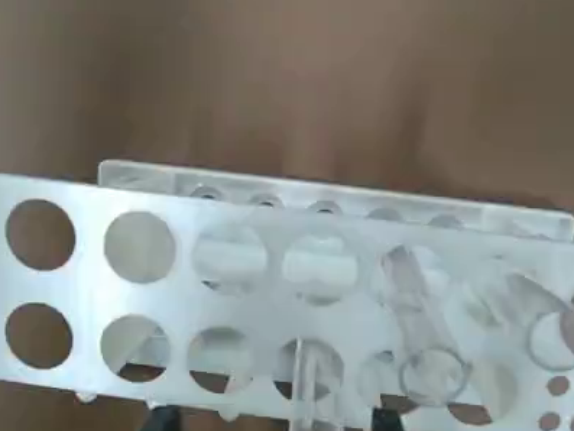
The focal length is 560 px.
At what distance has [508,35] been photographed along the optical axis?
24.6 cm

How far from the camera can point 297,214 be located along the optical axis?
0.167 meters

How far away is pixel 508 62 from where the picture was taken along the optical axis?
0.248 m

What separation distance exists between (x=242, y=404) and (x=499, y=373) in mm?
82

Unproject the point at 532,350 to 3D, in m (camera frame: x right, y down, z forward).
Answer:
(0.074, 0.040, 0.163)

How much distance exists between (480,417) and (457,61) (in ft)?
0.500

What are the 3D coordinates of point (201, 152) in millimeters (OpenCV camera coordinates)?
(-39, -29, 265)

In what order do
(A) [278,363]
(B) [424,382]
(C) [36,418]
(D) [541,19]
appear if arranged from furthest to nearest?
(C) [36,418], (D) [541,19], (A) [278,363], (B) [424,382]

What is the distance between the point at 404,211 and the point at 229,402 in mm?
121

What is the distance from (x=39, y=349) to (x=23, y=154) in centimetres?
9.9

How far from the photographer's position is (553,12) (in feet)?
0.797

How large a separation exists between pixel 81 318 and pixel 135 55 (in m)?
0.134

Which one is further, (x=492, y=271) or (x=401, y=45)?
(x=401, y=45)

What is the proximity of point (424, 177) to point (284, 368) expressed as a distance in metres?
0.123

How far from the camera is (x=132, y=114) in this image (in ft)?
0.869

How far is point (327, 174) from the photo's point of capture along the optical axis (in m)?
0.262

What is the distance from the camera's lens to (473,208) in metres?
0.252

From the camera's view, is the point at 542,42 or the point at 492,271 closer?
the point at 492,271

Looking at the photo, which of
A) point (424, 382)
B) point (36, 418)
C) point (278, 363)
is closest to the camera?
point (424, 382)

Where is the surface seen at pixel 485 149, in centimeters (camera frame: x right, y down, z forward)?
(9.0, -3.0, 25.4)

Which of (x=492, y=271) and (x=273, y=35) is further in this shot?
(x=273, y=35)

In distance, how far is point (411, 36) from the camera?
249 millimetres

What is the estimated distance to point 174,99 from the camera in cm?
26.2
